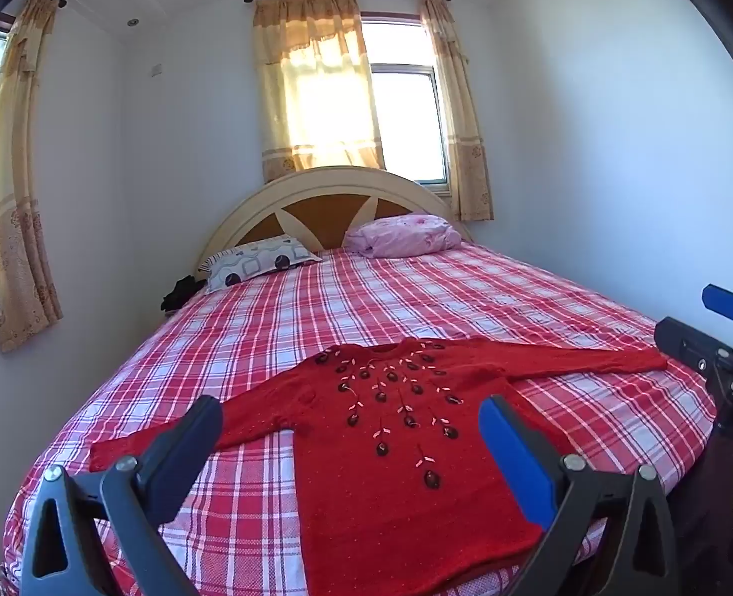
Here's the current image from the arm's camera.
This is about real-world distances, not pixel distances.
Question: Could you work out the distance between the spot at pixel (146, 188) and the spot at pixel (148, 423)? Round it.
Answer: 6 ft.

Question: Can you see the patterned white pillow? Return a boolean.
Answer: True

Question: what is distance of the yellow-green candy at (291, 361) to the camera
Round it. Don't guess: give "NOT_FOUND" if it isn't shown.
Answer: NOT_FOUND

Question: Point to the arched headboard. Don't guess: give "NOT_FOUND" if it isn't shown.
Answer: (328, 194)

